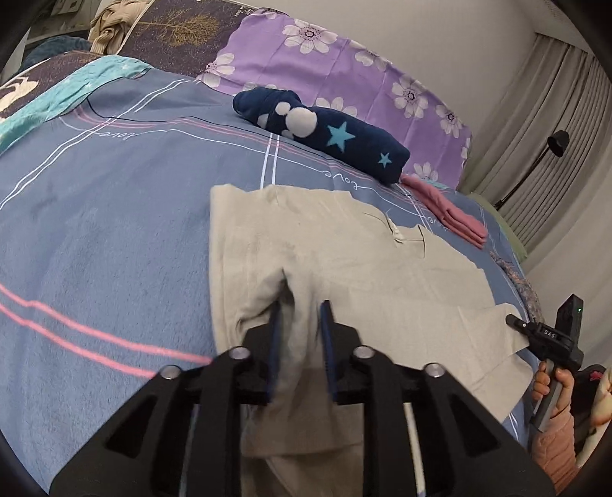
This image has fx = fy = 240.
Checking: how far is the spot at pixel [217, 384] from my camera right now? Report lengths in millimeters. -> 61 millimeters
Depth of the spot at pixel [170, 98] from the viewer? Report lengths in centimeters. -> 37.7 centimeters
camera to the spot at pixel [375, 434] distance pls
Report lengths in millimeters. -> 44 millimeters
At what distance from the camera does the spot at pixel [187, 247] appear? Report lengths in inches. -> 6.0 inches
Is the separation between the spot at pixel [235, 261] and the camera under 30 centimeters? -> yes
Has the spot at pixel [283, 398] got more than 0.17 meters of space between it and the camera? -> no
